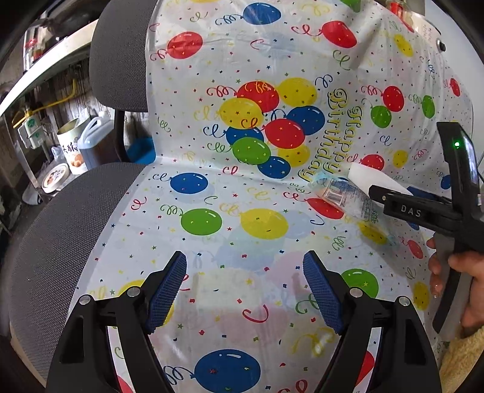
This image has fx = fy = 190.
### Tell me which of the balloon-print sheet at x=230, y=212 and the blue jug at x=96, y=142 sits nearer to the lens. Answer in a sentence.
Of the balloon-print sheet at x=230, y=212 and the blue jug at x=96, y=142, the one in front from the camera's view is the balloon-print sheet.

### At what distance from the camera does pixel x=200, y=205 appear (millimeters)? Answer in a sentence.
Seen from the camera, pixel x=200, y=205 lies at a depth of 207 mm.

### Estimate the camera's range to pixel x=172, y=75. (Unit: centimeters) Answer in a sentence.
From where the picture was taken, pixel x=172, y=75 is about 18.4 cm away.

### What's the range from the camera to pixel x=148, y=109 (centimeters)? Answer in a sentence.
Measured from the camera, pixel x=148, y=109 is 21.9 cm away.

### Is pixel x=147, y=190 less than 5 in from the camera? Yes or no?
No.

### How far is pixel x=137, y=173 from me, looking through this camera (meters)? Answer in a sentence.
The distance between the lens and pixel x=137, y=173 is 0.237 m.

